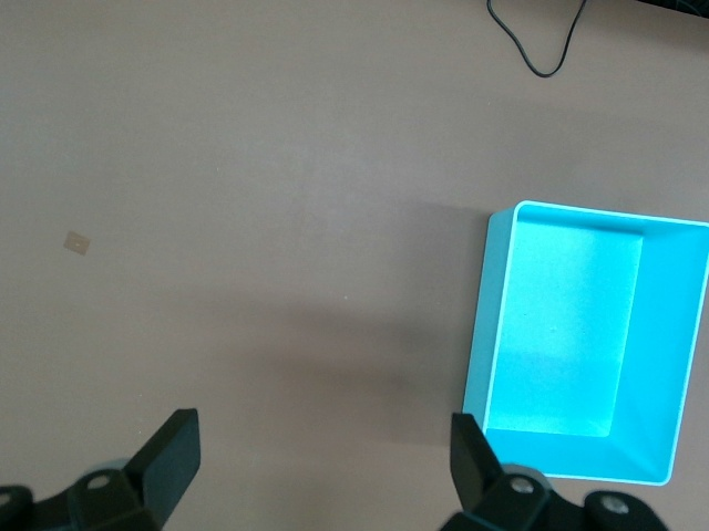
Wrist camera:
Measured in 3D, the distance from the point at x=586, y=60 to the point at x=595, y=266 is 27.9 centimeters.
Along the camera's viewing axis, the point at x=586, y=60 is 57.1 centimeters out.
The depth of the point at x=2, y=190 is 54.1 centimeters.
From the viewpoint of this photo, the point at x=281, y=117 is 55.4 centimeters away.
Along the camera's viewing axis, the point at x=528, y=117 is 57.3 centimeters out.
